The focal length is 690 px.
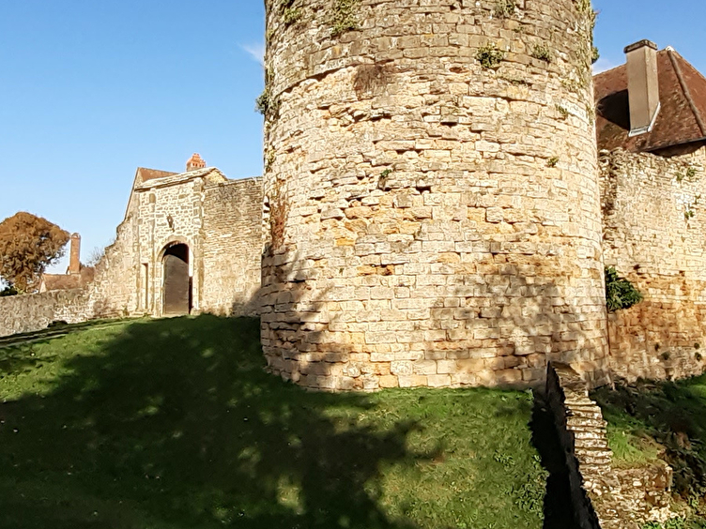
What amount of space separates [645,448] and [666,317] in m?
7.38

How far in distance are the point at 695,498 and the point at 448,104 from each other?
5.92 metres

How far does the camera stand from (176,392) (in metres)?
10.9

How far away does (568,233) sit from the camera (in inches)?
396

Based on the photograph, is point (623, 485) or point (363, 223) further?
point (363, 223)

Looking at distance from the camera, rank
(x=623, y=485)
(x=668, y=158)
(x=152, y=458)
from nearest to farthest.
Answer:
(x=623, y=485) → (x=152, y=458) → (x=668, y=158)

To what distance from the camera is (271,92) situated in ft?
36.6

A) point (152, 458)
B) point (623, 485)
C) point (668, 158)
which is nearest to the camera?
point (623, 485)

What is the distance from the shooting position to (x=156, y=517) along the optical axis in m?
7.66

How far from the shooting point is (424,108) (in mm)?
9647

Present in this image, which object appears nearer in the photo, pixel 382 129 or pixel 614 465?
pixel 614 465

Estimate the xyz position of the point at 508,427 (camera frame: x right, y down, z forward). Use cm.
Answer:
(193, 199, 854)

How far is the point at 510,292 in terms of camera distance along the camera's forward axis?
9530 millimetres

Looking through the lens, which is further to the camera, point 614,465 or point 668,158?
point 668,158

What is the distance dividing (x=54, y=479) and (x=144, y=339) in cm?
502

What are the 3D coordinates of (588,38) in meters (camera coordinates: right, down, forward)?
(3.89, -3.73, 11.11)

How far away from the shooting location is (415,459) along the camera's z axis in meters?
8.22

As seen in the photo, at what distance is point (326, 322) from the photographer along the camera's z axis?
9824 mm

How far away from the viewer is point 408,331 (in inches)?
371

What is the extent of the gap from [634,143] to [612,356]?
6.94 metres

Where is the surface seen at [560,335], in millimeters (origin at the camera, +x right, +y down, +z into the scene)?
(2954, 989, 9764)

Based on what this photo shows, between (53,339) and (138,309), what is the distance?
352 inches

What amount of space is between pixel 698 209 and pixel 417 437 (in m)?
11.3
